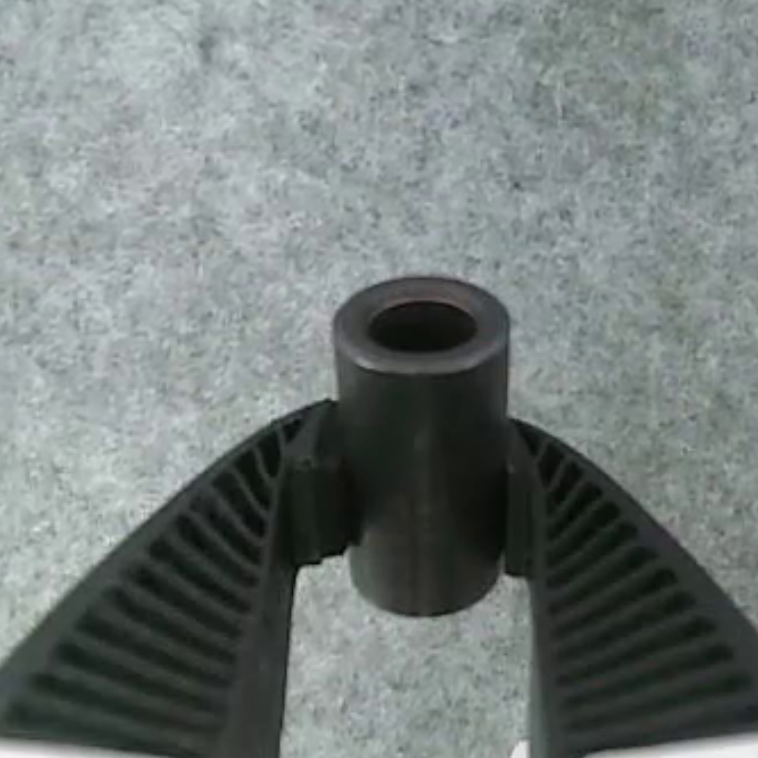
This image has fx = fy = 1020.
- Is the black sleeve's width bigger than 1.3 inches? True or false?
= false
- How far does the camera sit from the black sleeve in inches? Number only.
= 4.5
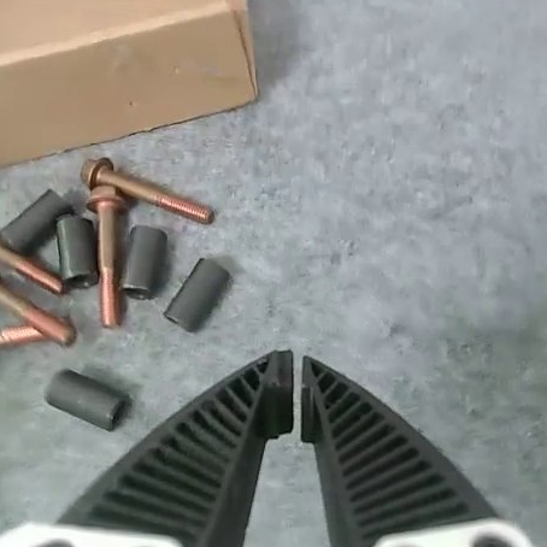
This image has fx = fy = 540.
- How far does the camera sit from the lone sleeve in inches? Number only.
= 9.6
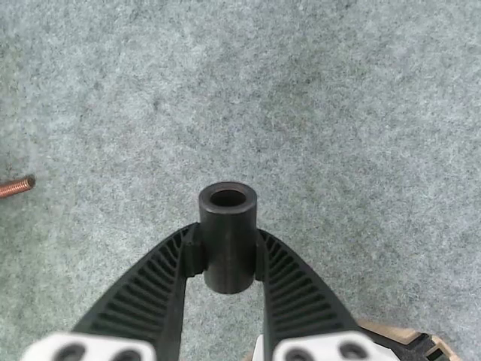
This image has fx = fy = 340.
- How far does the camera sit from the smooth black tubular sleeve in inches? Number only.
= 4.6
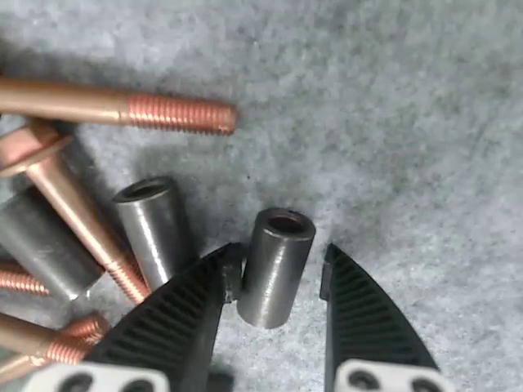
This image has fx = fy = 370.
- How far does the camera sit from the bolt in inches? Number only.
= 4.2
